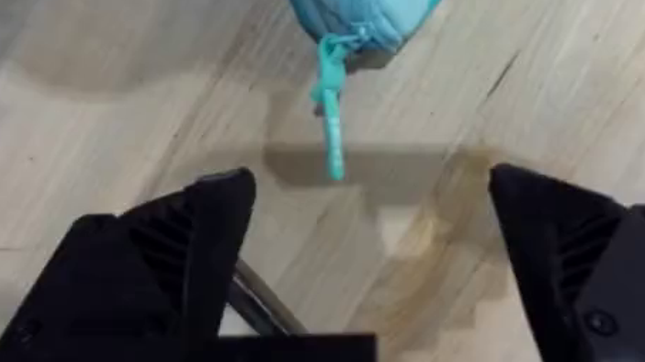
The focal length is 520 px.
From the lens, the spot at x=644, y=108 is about 28.3 centimetres away.
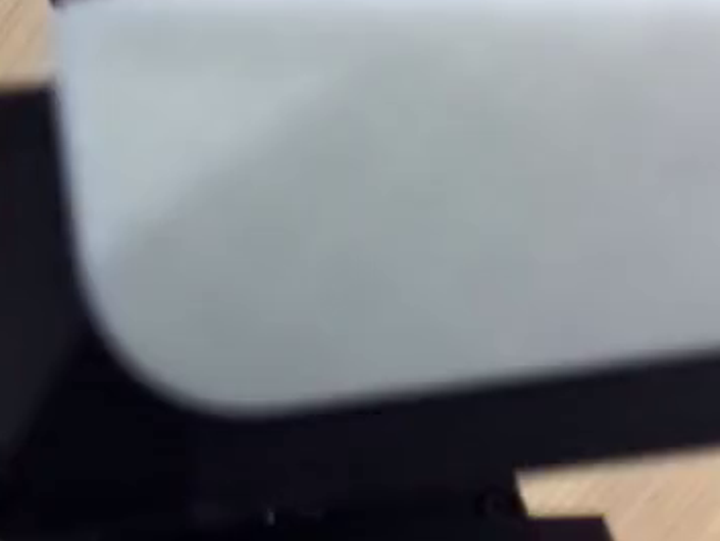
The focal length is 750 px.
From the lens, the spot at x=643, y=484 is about 33.8 centimetres away.
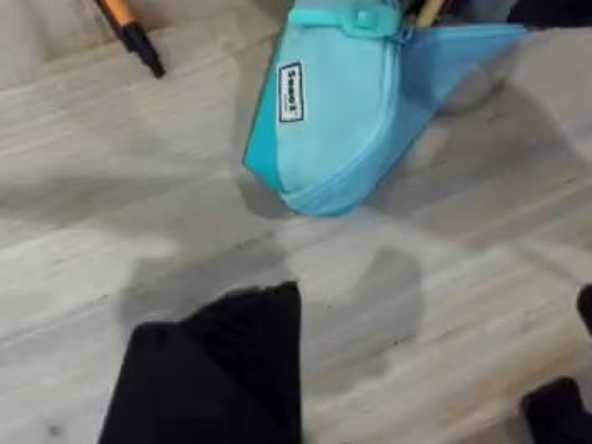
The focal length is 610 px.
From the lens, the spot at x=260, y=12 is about 38.8 centimetres away.
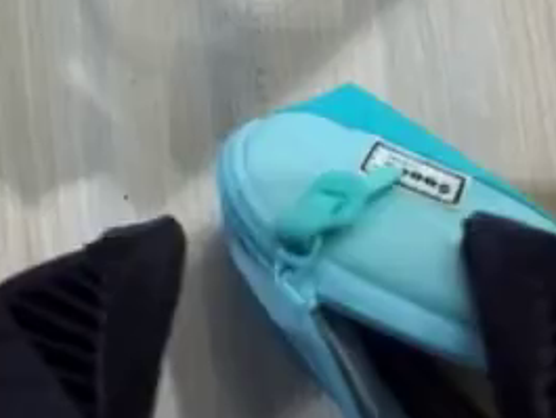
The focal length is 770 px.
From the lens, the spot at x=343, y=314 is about 21.1 centimetres away.
